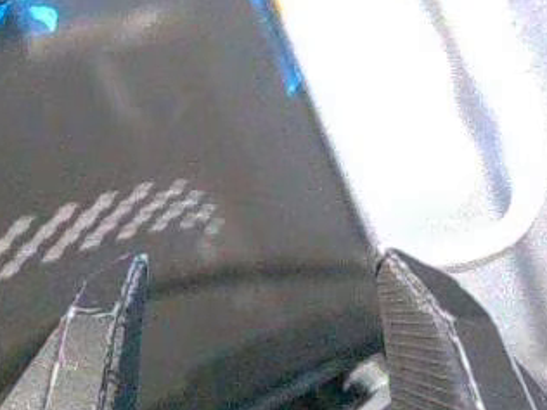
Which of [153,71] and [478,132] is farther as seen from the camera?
[478,132]

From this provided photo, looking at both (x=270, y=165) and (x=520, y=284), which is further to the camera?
(x=520, y=284)

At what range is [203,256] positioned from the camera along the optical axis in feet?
1.243

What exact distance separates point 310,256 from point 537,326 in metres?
0.384

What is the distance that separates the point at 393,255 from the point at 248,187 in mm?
287

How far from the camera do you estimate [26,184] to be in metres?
0.346

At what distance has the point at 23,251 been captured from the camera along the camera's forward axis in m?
0.337

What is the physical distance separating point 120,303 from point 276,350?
0.310 meters

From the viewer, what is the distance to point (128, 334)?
9.1 cm

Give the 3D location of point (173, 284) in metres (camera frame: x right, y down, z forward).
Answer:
(-0.053, 0.042, 0.369)

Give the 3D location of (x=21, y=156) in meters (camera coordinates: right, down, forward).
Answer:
(-0.129, -0.025, 0.348)

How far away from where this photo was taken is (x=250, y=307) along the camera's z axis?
38.9 cm

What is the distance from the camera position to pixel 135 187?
36.9 cm

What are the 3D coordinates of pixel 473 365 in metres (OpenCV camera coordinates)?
(0.022, 0.018, 0.084)

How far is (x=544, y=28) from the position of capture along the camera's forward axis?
0.652 m

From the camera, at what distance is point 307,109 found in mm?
417

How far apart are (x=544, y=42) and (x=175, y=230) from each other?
436 mm

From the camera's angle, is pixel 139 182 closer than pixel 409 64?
Yes

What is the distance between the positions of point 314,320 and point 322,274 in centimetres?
2.7

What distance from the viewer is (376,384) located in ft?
1.337

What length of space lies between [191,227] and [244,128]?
66 mm
